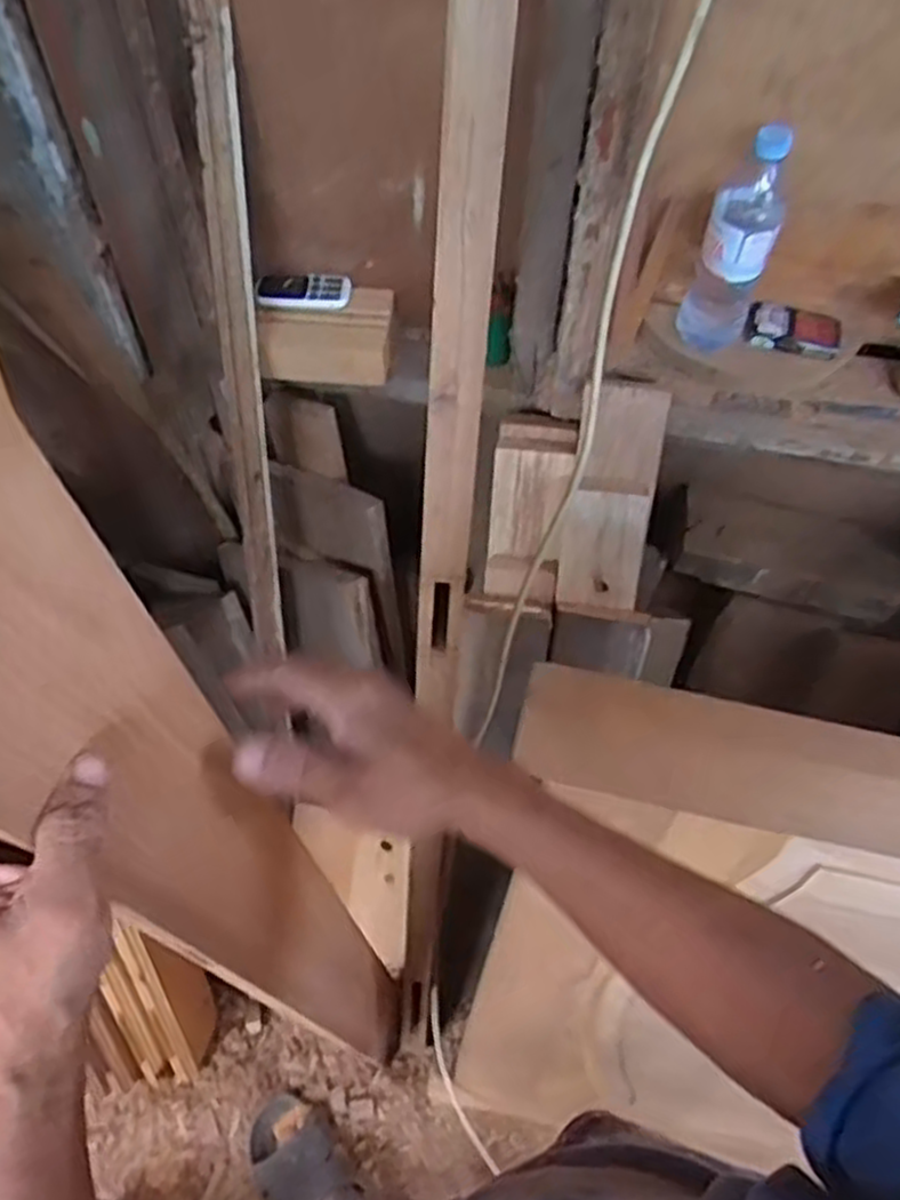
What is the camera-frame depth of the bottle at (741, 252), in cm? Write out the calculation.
Opposite edges: (778, 123), (701, 352)
Physical size across the line of sight ≈ 24.3 cm
Size in the image = √((778 - 701)² + (352 - 123)²) = 242 px
Focal length ≈ 880 px
Depth = focal length · physical size / size in the image = 880 · 24.3 / 242 = 88.4 cm
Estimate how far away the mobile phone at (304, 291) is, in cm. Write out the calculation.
Opposite edges: (256, 291), (352, 294)
Physical size across the line of sight ≈ 11.2 cm
Size in the image = √((352 - 256)² + (294 - 291)²) = 96 px
Depth = focal length · physical size / size in the image = 880 · 11.2 / 96 = 102.7 cm
